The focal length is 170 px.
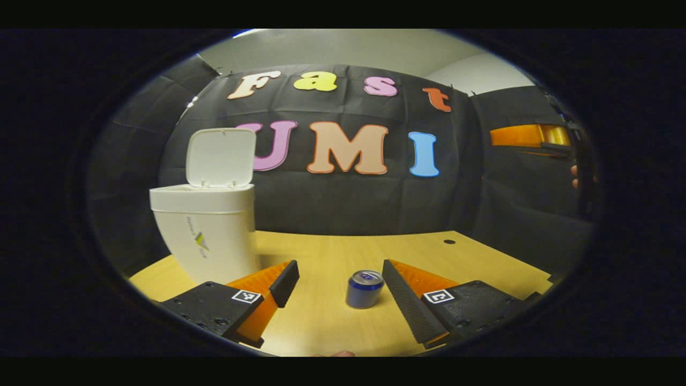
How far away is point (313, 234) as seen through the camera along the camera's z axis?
2.479 ft

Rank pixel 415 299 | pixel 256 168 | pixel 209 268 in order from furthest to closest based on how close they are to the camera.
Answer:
pixel 256 168
pixel 209 268
pixel 415 299

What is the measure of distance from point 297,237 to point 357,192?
346mm

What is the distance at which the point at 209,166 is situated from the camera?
0.34 meters

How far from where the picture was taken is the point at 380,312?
265mm

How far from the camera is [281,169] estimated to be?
2.266ft

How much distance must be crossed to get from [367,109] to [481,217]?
959 millimetres

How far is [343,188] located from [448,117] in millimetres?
791

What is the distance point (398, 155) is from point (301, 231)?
0.60 meters

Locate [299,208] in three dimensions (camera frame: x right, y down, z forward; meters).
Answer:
(-0.191, 0.069, 0.729)

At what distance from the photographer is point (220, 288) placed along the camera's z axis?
6.6 centimetres

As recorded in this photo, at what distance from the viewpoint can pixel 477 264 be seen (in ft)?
1.39

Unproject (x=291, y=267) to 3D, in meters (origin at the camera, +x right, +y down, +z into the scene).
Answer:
(-0.045, 0.073, 0.132)

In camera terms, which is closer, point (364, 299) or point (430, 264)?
point (364, 299)

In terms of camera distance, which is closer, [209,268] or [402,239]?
[209,268]

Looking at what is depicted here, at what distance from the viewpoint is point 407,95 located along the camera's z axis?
2.343 ft

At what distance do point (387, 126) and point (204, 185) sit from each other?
77.0cm

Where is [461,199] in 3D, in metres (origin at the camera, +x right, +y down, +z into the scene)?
(0.674, 0.026, 0.791)

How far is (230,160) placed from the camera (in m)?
0.36

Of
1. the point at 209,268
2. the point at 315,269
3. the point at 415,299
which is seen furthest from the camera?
the point at 315,269

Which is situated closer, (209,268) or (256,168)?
(209,268)

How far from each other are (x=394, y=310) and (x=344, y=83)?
1.02m

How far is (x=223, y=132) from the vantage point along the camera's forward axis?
0.33 metres
